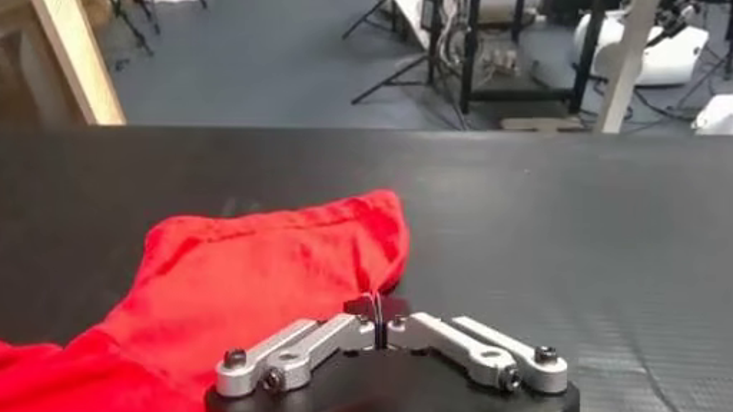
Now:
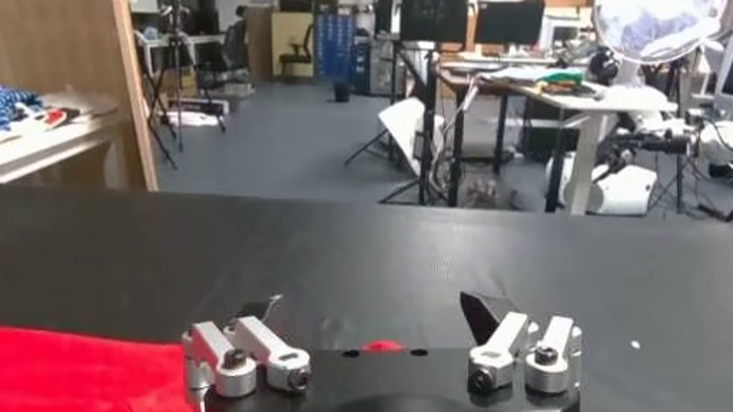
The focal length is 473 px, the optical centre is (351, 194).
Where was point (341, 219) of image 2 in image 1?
[304, 168]
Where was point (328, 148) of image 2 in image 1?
[323, 20]
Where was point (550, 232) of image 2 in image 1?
[687, 181]
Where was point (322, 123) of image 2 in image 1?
out of view
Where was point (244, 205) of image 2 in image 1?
[141, 145]
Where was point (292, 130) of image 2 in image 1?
[282, 2]
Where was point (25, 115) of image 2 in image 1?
out of view
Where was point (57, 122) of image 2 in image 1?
out of view
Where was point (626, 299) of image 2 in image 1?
out of view
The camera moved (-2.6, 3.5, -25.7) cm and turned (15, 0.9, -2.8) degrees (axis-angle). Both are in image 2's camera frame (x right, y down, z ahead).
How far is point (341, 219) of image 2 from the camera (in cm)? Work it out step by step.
Match in image 1: (304, 168)
Lens distortion: small
Without the rotation = (304, 168) rotated by (-15, -0.9, 2.8) degrees = (294, 291)
Parallax in y = 291 - 219 = 72 px
Pixels from centre = 291 - 194 = 97 px
Depth = (focal length × move down - pixels from centre × move ahead) / parallax = (473 × 3.5 - 97 × (-25.7)) / 72 = (1655.5 - (-2492.9)) / 72 = 4148.4 / 72 = 57.6 cm
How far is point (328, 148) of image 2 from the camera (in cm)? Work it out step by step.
Match in image 1: (323, 20)
Lens distortion: small
Without the rotation = (323, 20) rotated by (-15, -0.9, 2.8) degrees = (322, 150)
Parallax in x = 322 - 328 = -6 px, too small to triangulate
Estimated depth ≈ 392.8 cm
